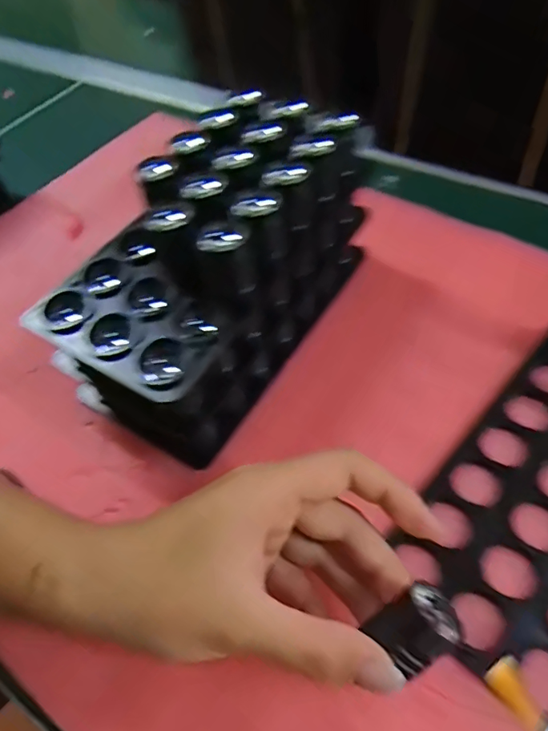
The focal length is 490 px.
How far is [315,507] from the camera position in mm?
199

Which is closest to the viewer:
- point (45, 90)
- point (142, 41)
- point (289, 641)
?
point (289, 641)

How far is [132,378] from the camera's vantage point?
0.218m

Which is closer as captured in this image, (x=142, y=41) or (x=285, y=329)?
(x=285, y=329)

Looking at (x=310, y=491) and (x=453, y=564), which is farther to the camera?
(x=453, y=564)

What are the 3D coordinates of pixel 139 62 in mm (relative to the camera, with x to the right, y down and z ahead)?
(-272, -614, 991)

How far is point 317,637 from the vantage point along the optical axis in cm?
16.3

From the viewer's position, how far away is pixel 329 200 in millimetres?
268

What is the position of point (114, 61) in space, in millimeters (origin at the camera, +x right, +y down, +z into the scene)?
(-316, -600, 965)

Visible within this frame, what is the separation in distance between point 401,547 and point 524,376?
122 millimetres

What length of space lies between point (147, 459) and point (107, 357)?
0.252ft

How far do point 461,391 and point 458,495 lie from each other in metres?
0.060

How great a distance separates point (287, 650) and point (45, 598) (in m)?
0.091

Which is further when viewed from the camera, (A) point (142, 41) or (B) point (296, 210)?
(A) point (142, 41)

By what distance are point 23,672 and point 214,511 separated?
127mm

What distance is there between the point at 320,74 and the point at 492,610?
17.01 inches

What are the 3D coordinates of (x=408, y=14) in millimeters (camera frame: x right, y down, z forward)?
(98, -254, 355)

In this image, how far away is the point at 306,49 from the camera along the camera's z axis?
428mm

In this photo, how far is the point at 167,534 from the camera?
182 mm

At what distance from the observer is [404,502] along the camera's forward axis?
18.7 centimetres

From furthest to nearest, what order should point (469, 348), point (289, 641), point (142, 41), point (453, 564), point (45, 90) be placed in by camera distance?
point (142, 41) > point (45, 90) > point (469, 348) > point (453, 564) > point (289, 641)

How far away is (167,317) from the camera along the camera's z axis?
0.236 m

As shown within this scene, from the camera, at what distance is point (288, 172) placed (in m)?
0.236
